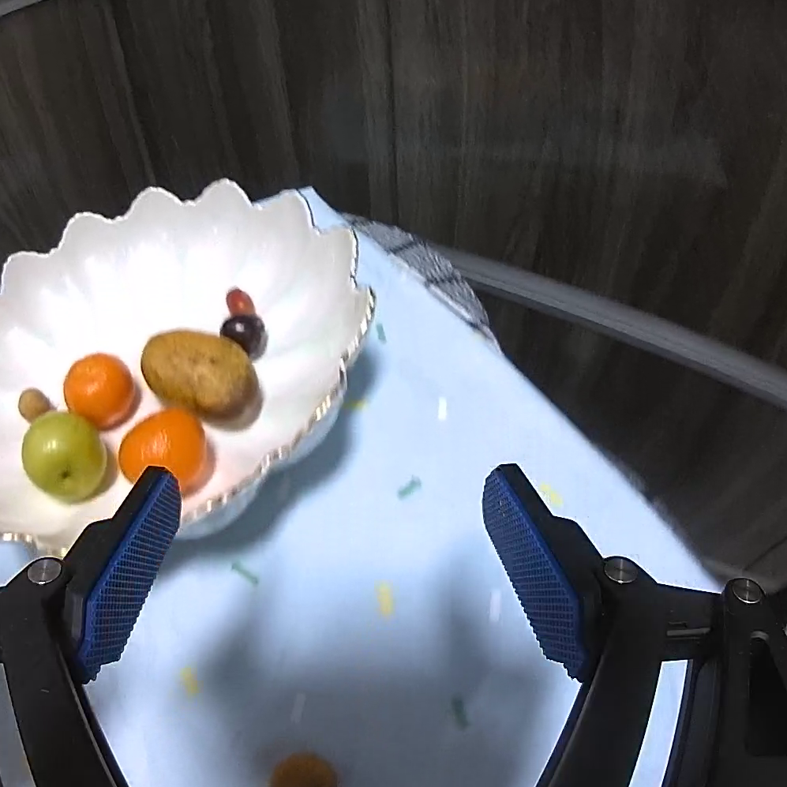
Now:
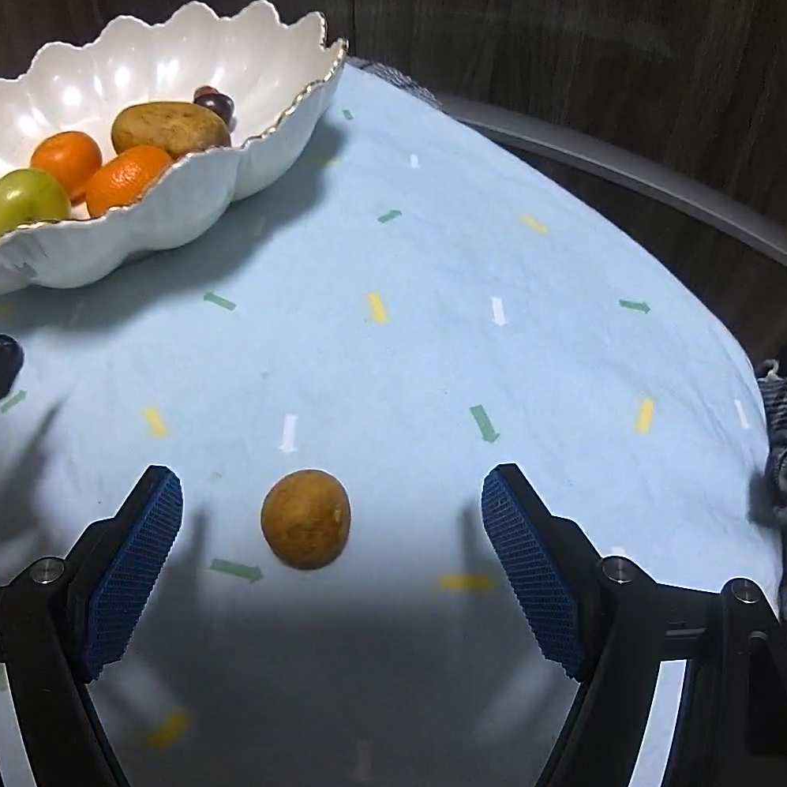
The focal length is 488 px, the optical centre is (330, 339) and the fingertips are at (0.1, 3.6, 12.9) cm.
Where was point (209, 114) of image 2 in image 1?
[237, 356]
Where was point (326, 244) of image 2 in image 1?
[346, 516]
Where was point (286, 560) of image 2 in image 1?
out of view
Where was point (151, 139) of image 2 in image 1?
[179, 388]
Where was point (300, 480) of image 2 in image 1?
[299, 766]
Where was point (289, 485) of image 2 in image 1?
[294, 766]
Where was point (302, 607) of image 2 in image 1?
out of view
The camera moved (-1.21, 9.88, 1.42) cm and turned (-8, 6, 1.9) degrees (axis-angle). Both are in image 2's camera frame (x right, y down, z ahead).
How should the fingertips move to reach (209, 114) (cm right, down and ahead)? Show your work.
In image 1: (237, 356)
Lens distortion: too large to triangulate
Depth ≈ 23.8 cm
Right of the camera ≈ -6.6 cm
Down from the camera ≈ -12.1 cm
Offset = (right, down, depth) - fingertips = (-6.6, -12.1, 23.8) - (0.1, 3.6, 12.9) = (-6.7, -15.7, 10.9) cm
Between the fingers? no
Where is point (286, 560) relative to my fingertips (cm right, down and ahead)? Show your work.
In image 1: out of view, so can't triangulate
Depth ≈ 13.0 cm
Right of the camera ≈ -1.3 cm
Down from the camera ≈ 6.4 cm
Offset = (right, down, depth) - fingertips = (-1.3, 6.4, 13.0) - (0.1, 3.6, 12.9) = (-1.4, 2.8, 0.1) cm
Between the fingers? no
